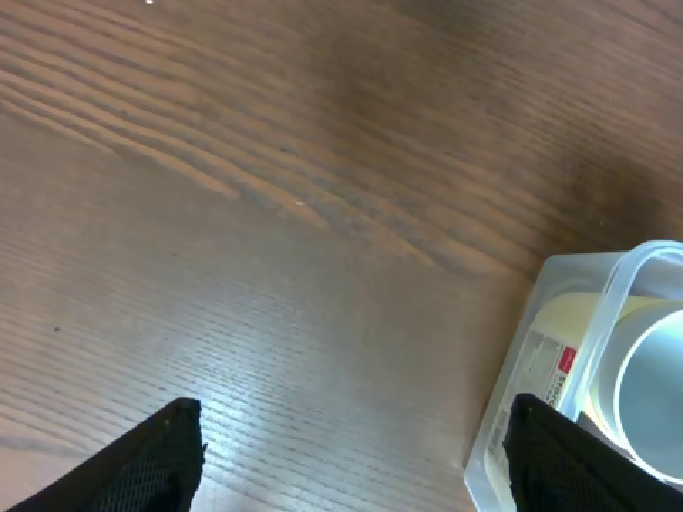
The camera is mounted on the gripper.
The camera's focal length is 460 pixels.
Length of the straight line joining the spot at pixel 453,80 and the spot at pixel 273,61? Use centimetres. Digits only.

11.2

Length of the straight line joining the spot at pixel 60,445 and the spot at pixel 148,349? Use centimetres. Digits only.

8.2

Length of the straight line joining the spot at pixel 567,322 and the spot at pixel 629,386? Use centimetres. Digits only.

6.4

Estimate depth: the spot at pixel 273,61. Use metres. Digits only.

0.284

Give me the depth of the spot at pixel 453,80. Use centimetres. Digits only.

29.0

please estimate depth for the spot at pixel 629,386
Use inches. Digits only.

10.0

